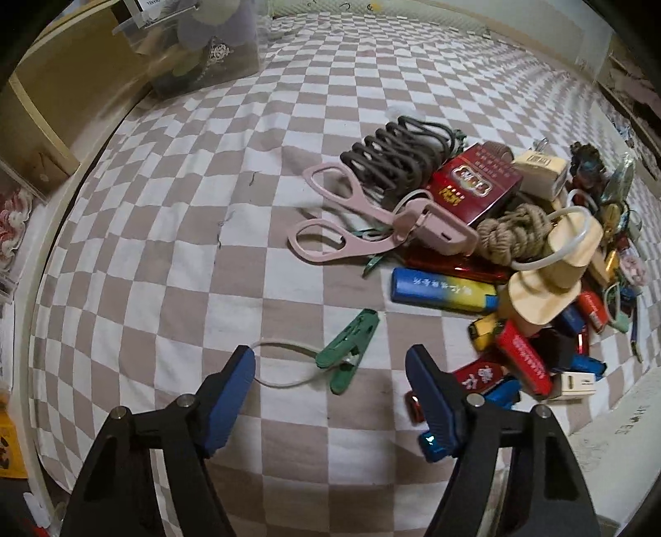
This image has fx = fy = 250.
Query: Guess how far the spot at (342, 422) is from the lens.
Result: ~13.1 centimeters.
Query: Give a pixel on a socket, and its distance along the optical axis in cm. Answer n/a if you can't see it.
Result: n/a
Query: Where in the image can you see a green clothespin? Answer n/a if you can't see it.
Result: (349, 351)
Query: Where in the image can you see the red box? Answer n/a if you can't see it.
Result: (475, 184)
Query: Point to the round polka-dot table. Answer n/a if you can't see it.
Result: n/a
